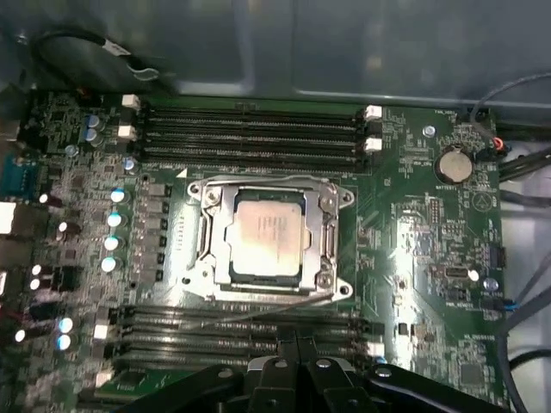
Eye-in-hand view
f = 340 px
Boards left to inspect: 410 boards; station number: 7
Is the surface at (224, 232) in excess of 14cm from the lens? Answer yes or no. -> yes
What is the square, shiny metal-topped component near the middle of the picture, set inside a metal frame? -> A computer processor (CPU)
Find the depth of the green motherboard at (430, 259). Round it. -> 21cm
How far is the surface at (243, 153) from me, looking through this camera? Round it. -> 22cm
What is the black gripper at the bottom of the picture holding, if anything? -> Nothing that can be seen
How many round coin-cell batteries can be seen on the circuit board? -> One
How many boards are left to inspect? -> There are 410 boards left to inspect.
